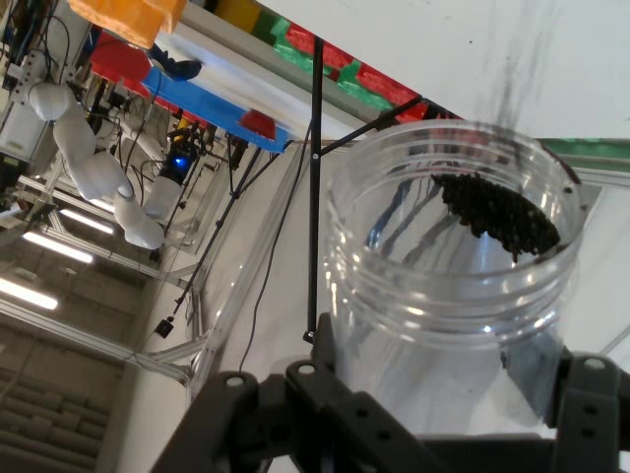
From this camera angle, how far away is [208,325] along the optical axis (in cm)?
328.1

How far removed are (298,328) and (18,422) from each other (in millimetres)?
3290

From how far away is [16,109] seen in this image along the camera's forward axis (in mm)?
1801

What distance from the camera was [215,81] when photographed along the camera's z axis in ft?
5.39

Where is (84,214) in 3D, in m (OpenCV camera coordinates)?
(-1.843, -0.184, 4.794)

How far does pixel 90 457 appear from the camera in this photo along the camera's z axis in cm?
442.7

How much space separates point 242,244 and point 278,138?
1.30 meters

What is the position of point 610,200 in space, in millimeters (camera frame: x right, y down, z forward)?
(431, -54, 875)

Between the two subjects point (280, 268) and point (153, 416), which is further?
point (153, 416)

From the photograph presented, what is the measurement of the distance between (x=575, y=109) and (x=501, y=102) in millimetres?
100

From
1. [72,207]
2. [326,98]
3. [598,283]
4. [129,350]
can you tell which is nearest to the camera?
[598,283]

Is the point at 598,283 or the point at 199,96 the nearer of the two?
the point at 598,283

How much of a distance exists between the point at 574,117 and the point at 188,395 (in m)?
2.47

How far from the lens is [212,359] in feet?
9.40

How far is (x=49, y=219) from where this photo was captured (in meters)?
4.62

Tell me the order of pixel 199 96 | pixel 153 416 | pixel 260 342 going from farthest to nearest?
pixel 153 416 > pixel 260 342 > pixel 199 96

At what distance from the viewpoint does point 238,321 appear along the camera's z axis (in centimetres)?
277.5

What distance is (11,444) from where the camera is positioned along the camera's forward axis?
421.5cm

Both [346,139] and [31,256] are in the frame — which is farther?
[31,256]

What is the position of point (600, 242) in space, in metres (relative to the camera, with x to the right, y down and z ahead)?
(0.409, 0.008, 0.858)

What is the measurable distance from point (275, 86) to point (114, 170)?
0.43 m

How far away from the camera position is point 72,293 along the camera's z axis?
5054 mm

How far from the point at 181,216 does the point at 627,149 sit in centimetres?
467.0
